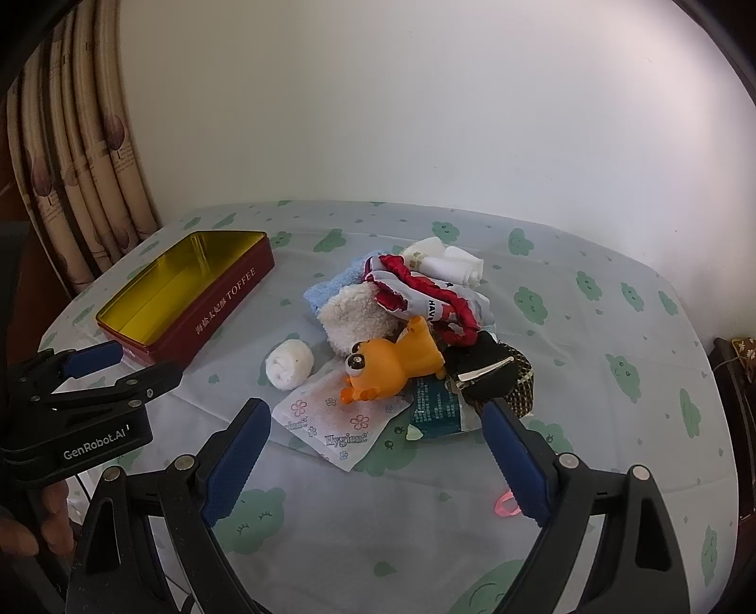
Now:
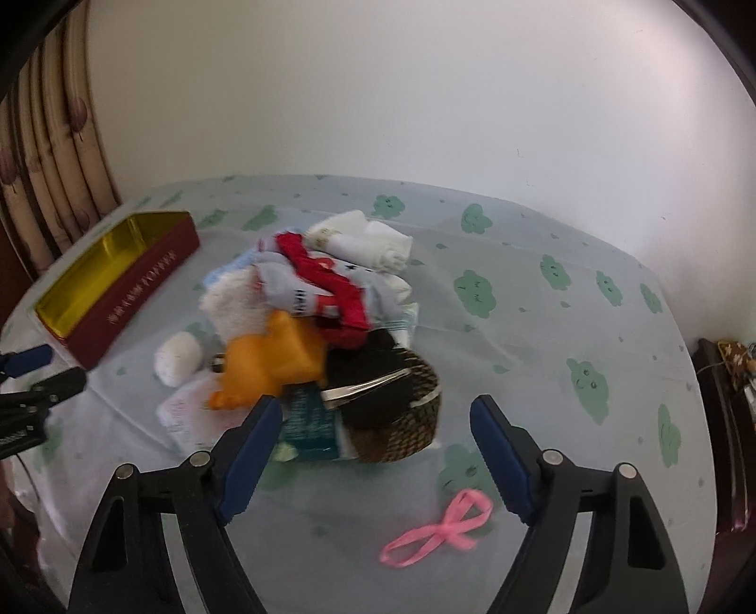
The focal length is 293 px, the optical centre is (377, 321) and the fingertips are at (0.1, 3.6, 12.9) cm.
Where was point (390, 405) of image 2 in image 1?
[502, 383]
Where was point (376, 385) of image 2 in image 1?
[493, 369]
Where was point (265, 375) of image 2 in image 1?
[401, 369]
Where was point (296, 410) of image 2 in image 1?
[421, 397]
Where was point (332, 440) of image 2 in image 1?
[456, 418]
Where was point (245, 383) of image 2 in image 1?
[384, 376]
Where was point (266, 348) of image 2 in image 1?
[400, 347]
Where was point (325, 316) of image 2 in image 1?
[448, 320]
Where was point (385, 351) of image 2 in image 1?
[492, 345]
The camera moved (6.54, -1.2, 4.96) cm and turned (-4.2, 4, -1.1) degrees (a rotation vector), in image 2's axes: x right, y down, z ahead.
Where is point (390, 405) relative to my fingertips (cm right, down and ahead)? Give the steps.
Match in image 1: (502, 383)
Lens distortion: too large to triangulate
Depth by eye ≈ 14.1 cm
Right of the camera ≈ 0.7 cm
Down from the camera ≈ 4.2 cm
From the fingertips = (right, down, depth) - fingertips = (0.7, 4.2, 14.1) - (0.1, 3.6, 12.9) = (0.6, 0.6, 1.2) cm
Between the fingers? maybe
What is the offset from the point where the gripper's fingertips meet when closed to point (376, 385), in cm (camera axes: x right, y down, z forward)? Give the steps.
Match in image 1: (493, 369)
Lens distortion: too large to triangulate
Depth by eye ≈ 14.5 cm
Right of the camera = (x - centre x) * depth / focal length = (376 - 377) * 14.5 / 293 = 0.0 cm
Down from the camera = (y - centre y) * depth / focal length = (385 - 321) * 14.5 / 293 = 3.2 cm
From the fingertips = (right, down, depth) - fingertips = (0.0, 3.2, 14.5) - (0.1, 3.6, 12.9) = (-0.1, -0.4, 1.6) cm
Between the fingers? no
